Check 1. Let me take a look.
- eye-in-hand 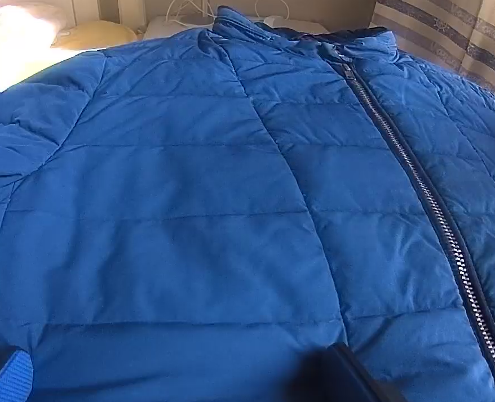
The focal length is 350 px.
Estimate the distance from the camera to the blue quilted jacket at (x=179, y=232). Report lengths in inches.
5.3
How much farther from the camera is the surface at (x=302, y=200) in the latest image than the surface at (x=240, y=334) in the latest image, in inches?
2.0
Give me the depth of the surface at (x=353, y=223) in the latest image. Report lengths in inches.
5.8
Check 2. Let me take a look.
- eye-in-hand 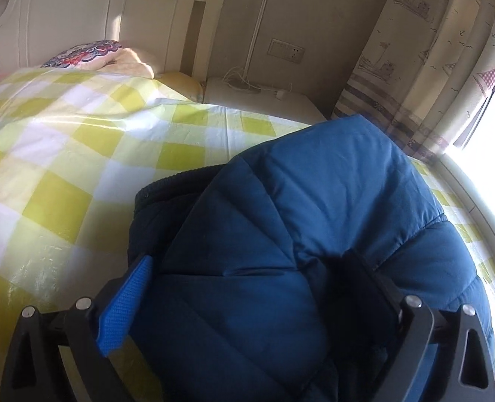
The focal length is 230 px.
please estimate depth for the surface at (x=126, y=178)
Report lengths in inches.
8.8
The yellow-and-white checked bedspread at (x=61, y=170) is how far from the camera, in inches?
6.6
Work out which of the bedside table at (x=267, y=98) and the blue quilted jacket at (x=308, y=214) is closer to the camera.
blue quilted jacket
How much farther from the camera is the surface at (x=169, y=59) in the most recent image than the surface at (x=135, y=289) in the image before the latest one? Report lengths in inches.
29.2
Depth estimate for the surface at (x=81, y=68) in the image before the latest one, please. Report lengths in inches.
8.9
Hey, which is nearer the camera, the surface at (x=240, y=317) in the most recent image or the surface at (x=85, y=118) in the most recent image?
surface at (x=240, y=317) in the most recent image
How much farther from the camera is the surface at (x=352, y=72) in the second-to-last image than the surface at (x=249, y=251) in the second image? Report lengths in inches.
6.4
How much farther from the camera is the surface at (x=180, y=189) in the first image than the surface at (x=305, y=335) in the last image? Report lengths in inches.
2.6
